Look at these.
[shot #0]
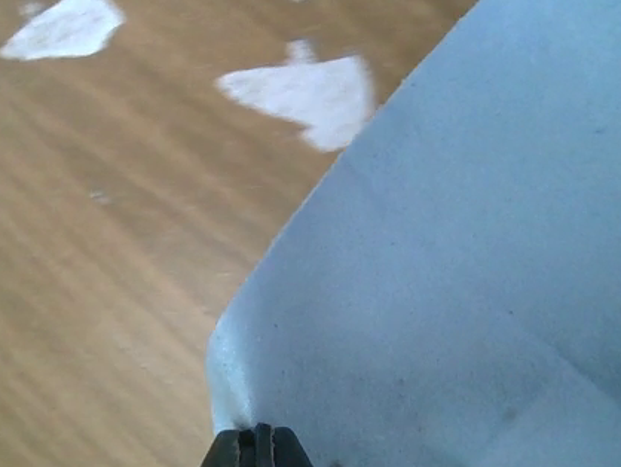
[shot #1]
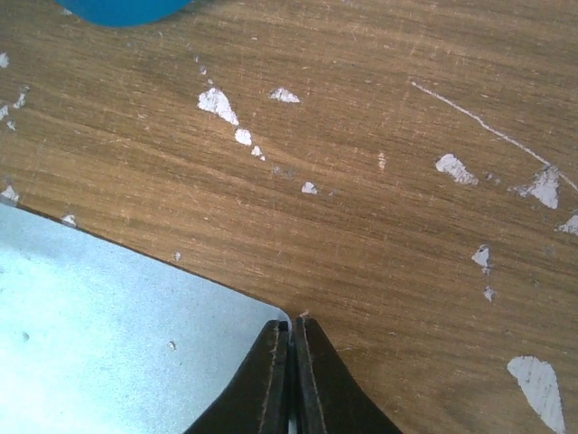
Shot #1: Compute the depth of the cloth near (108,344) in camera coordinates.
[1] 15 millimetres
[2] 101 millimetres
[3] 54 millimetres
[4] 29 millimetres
2

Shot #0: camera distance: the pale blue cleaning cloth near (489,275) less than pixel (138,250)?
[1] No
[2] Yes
2

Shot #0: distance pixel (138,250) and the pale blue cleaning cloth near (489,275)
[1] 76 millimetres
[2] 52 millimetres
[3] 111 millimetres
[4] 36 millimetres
1

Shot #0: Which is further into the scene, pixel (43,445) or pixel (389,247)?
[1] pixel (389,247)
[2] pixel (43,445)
2

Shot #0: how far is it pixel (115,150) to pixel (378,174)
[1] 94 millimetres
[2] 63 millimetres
2

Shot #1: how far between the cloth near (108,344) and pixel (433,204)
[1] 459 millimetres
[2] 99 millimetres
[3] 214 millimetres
2

